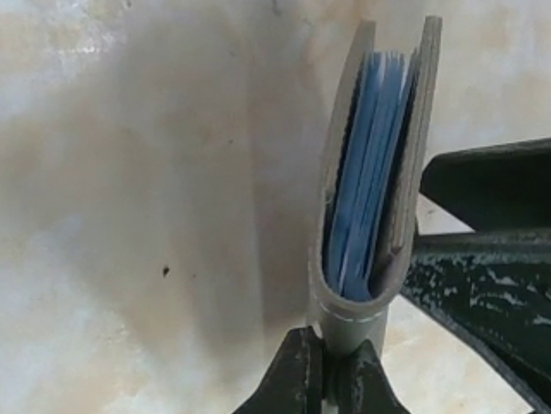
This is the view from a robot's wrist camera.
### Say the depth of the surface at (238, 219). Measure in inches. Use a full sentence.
Measured from the camera, the surface at (238, 219) is 8.4 inches away.

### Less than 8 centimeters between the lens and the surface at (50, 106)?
no

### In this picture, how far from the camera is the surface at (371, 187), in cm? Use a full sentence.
The surface at (371, 187) sits 13.2 centimeters from the camera.

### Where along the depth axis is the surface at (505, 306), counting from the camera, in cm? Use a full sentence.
In this image, the depth of the surface at (505, 306) is roughly 16.1 centimeters.

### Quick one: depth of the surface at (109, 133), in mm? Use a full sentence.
The surface at (109, 133) sits 186 millimeters from the camera.

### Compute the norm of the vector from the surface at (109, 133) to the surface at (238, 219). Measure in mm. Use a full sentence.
Measured point to point, the surface at (109, 133) and the surface at (238, 219) are 46 millimeters apart.

